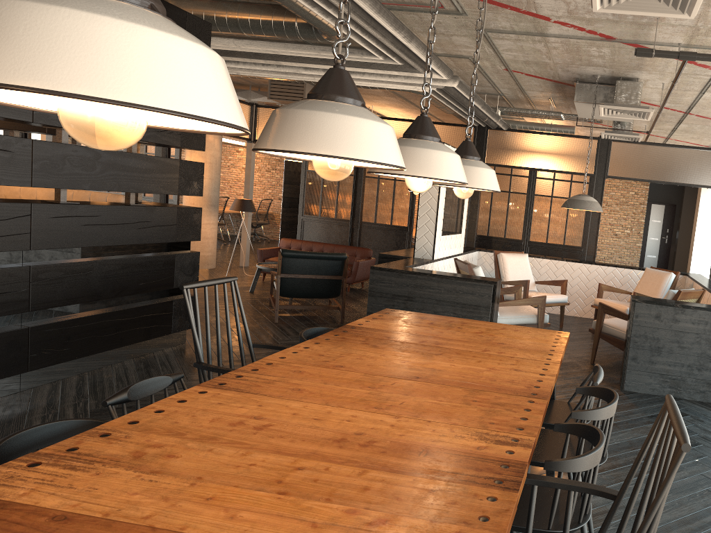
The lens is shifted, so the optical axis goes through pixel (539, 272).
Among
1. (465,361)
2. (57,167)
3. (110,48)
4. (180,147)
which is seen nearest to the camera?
(110,48)

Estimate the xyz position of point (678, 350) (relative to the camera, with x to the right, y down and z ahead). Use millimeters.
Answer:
(1211, 675, 5011)

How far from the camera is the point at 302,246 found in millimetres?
9008

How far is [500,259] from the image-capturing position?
762 cm

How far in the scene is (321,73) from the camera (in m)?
6.27

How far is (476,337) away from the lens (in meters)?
3.06

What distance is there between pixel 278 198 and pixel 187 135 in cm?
1077

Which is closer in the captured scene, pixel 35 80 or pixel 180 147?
pixel 35 80

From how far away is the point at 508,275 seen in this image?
24.8 ft

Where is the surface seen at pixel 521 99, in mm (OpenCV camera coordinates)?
(-270, -2574, 8603)

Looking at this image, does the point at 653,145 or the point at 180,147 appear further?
the point at 653,145

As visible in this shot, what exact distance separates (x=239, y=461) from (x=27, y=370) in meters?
3.30

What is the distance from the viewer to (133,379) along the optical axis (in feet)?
13.4

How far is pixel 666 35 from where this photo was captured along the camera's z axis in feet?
16.3

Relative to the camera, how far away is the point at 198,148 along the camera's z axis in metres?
4.88

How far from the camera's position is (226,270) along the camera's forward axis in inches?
365

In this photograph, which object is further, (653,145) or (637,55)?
(653,145)

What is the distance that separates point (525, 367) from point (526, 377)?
0.15 meters

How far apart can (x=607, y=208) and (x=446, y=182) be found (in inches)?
465

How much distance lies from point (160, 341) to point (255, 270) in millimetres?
5103

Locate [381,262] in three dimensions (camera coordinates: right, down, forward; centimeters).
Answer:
(-176, -11, 648)

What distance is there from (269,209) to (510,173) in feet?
23.9

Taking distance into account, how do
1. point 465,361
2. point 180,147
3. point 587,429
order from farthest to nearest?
point 180,147 → point 465,361 → point 587,429
